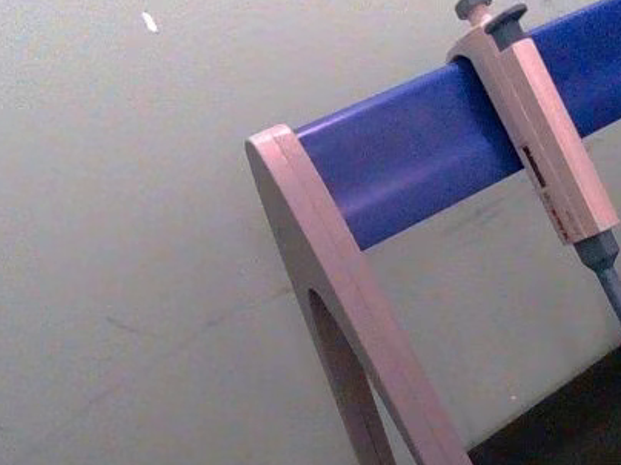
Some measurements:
does the camera sit more than 1000 millimetres from pixel (566, 385)
Answer: no
Find the real distance, not the image one, between pixel (474, 22) and pixel (197, 122). No need to be exact.
Answer: 186 millimetres
Work out how far pixel (474, 22) is from the camera's viewpoint. No need to be exact.
Answer: 287 millimetres
How far away does pixel (275, 114) sit from the point where this was shot? No need to be exact.
Answer: 411 millimetres
If I'm looking through this camera, how far away is pixel (92, 399)? No need to be exact.
Answer: 390 millimetres
Is pixel (53, 28) out past 700 millimetres from the camera?
Answer: no
